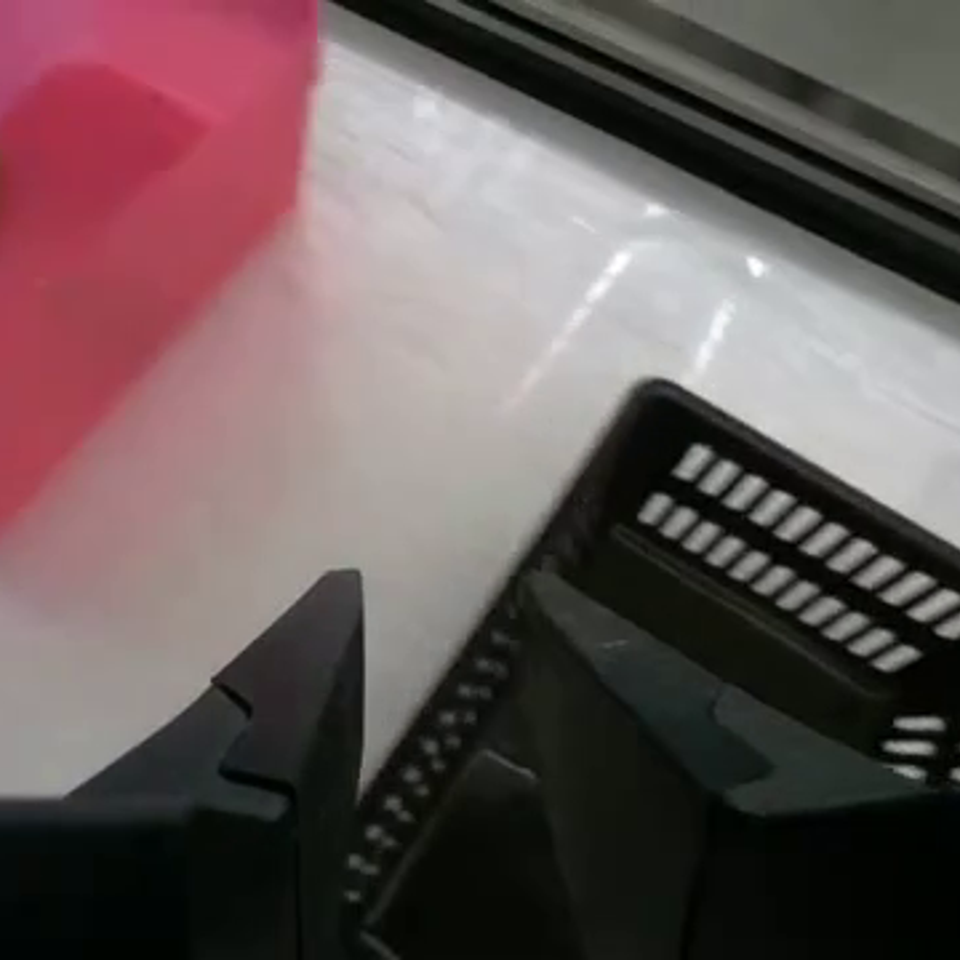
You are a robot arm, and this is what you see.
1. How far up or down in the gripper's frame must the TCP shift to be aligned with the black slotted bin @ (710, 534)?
down 3.8cm
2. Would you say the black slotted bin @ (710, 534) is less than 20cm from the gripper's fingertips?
yep
